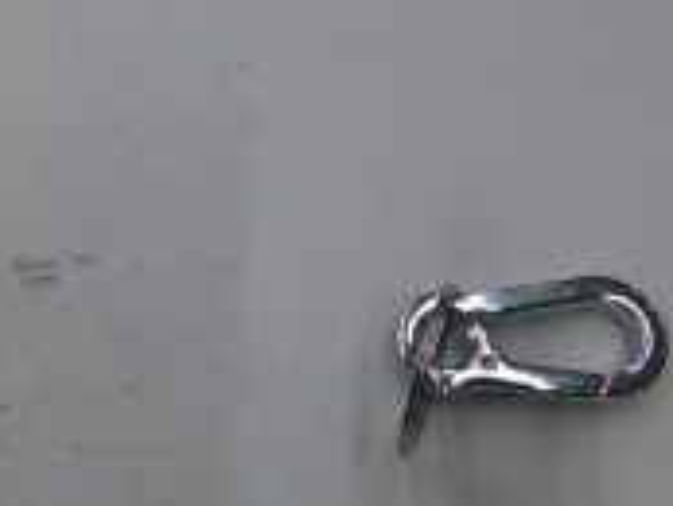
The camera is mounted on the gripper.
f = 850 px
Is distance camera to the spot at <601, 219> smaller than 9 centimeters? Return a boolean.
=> False
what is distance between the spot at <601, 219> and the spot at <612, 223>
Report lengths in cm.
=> Close to 0.2 centimeters.
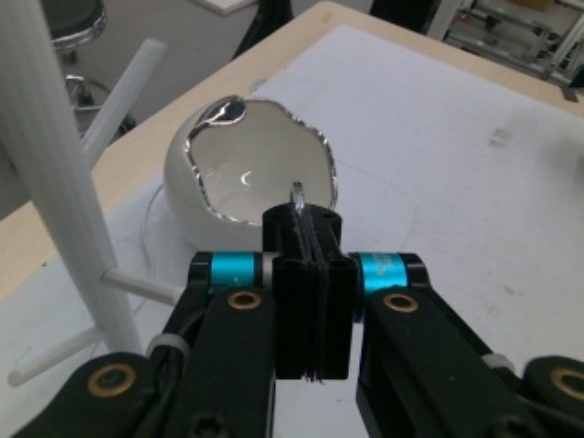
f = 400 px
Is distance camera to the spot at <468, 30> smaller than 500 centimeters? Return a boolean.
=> True
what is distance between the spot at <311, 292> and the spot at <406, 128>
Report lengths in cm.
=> Close to 48.0 centimeters.
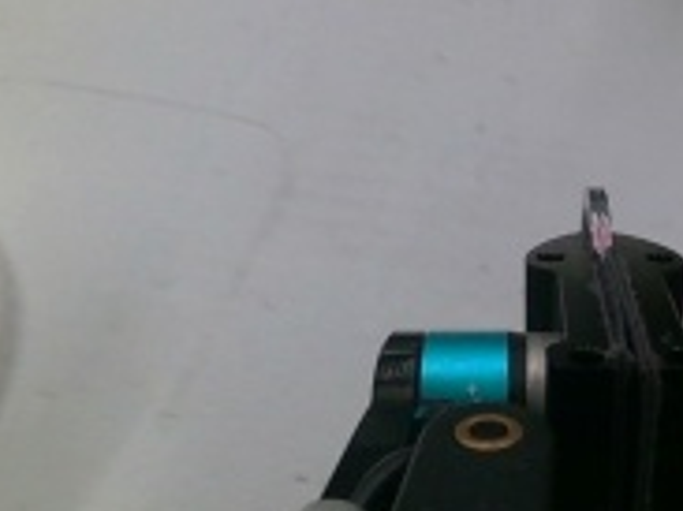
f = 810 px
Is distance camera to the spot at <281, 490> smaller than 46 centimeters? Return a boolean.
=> True
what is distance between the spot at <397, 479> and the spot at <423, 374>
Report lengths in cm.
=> Close to 1.5 centimeters.
